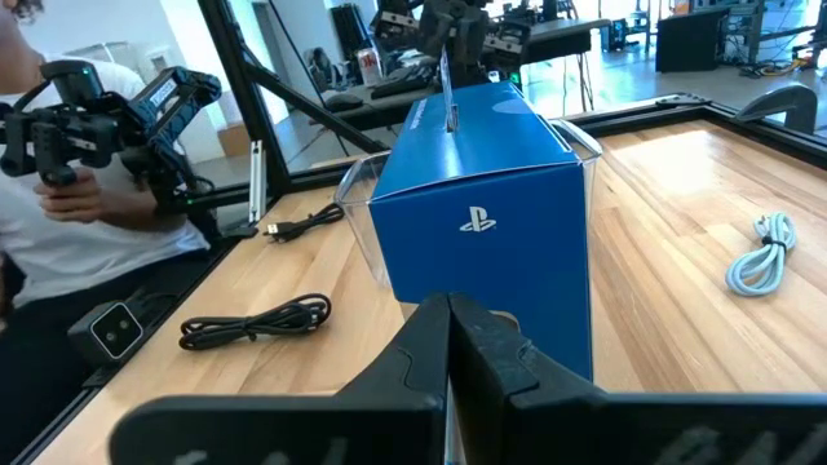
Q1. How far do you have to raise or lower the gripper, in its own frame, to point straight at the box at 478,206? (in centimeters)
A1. up: 2

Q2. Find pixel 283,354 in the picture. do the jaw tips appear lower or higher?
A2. higher

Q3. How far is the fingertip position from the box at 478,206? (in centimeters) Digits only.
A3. 3

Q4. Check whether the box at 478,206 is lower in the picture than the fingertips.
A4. no

